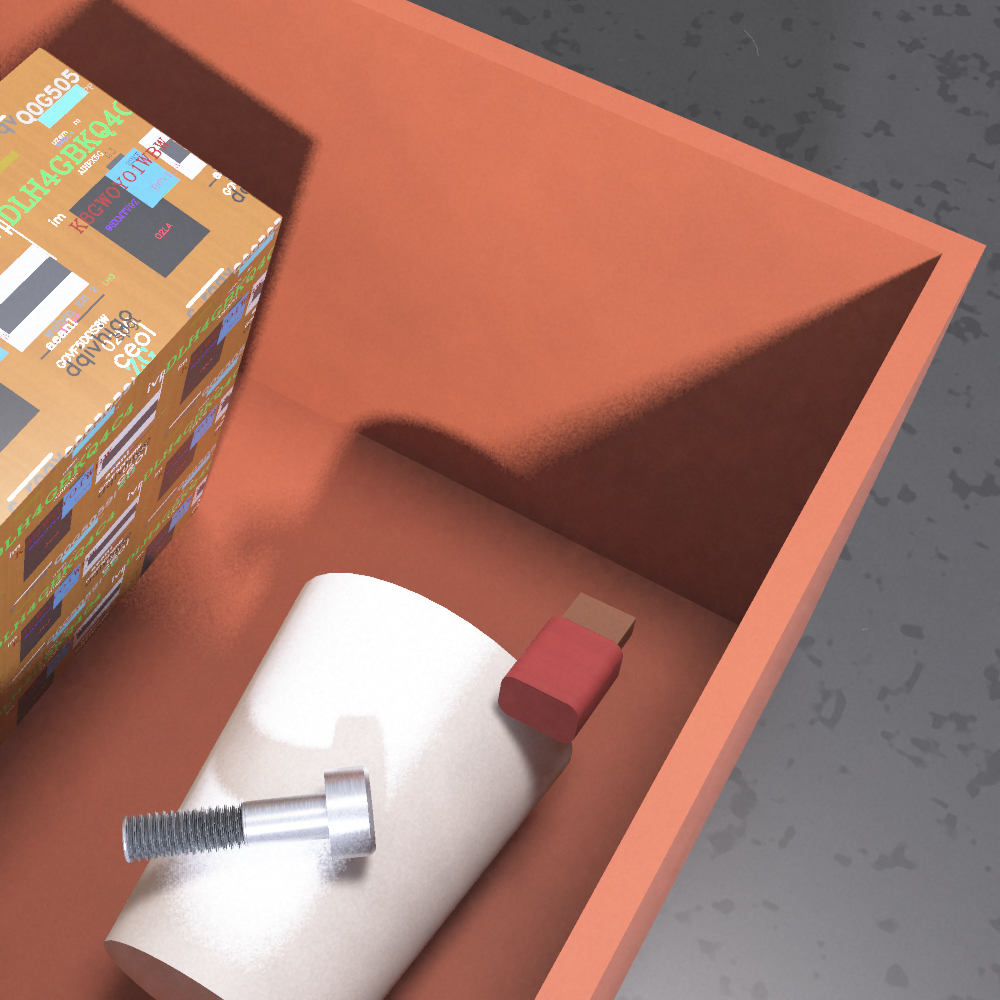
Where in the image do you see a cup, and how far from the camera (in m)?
(429, 794), 0.334 m

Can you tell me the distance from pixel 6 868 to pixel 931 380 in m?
0.326

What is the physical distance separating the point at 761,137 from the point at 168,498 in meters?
0.282

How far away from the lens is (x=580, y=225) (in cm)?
34.9

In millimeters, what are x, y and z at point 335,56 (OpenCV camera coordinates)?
(-39, -104, 349)

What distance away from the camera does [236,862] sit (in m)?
0.321

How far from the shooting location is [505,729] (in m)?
0.346

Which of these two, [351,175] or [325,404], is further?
[325,404]

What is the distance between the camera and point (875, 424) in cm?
27.6

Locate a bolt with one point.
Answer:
(265, 822)

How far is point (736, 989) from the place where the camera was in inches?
15.20

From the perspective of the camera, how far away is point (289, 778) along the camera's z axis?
0.330 metres

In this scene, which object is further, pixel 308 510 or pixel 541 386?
pixel 308 510

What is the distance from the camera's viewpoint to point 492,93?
0.332m

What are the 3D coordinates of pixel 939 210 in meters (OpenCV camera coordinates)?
(0.161, -0.106, 0.546)

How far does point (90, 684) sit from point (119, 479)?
10.6 centimetres

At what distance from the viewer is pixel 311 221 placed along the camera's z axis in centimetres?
40.2

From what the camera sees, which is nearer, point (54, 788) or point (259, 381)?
point (54, 788)

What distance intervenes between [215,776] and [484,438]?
0.141 metres
